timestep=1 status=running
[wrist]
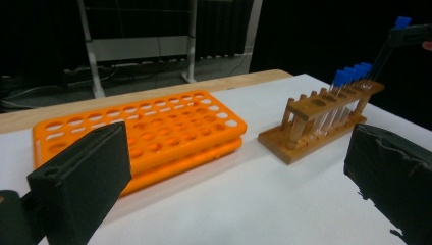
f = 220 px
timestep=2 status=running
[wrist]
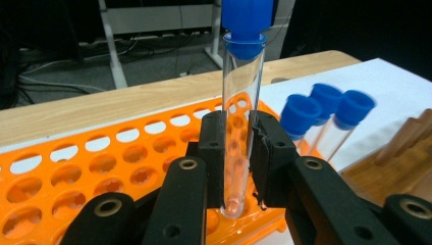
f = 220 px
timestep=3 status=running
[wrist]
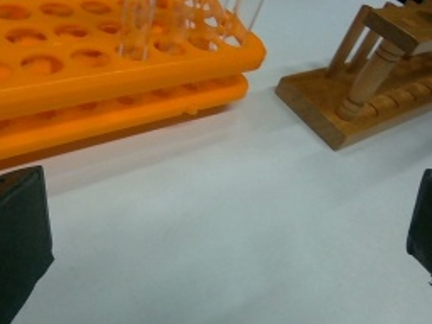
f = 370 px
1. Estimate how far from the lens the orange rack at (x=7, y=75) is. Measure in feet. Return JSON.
{"estimate_ft": 0.5}
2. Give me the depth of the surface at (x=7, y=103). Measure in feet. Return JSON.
{"estimate_ft": 0.5}
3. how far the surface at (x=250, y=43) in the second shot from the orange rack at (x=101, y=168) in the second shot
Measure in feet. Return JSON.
{"estimate_ft": 0.5}
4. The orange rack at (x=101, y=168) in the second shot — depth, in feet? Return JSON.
{"estimate_ft": 0.5}
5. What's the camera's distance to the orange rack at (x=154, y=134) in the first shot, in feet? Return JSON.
{"estimate_ft": 0.9}
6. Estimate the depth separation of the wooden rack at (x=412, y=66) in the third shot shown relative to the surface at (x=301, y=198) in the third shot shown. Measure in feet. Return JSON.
{"estimate_ft": 0.5}
